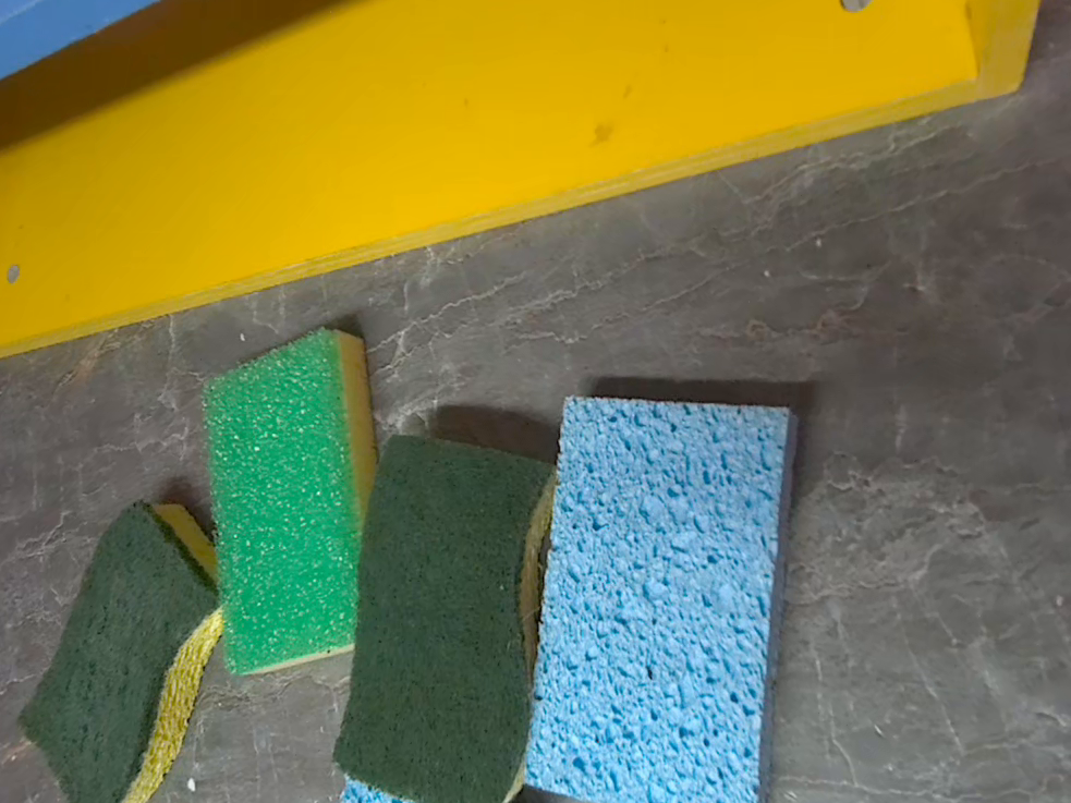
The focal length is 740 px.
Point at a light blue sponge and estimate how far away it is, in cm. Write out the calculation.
Position in the image: (672, 475)
Edges: (543, 609), (773, 627)
Apparent size = sqrt((773 - 543)^2 + (627 - 609)^2) = 231 px
Physical size: about 7.3 cm
Distance = focal length * physical size / apparent size = 740 * 7.3 / 231 = 23.4 cm
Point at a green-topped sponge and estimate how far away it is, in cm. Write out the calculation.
Position in the image: (106, 716)
Edges: (63, 635), (196, 695)
Apparent size = sqrt((196 - 63)^2 + (695 - 635)^2) = 146 px
Physical size: about 6.5 cm
Distance = focal length * physical size / apparent size = 740 * 6.5 / 146 = 32.9 cm
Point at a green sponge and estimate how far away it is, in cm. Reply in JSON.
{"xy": [434, 733], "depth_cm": 23.9}
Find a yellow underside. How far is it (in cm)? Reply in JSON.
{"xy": [564, 25], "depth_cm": 27.0}
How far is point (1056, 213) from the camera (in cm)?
21.0
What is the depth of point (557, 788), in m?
0.231
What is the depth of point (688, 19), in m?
0.251
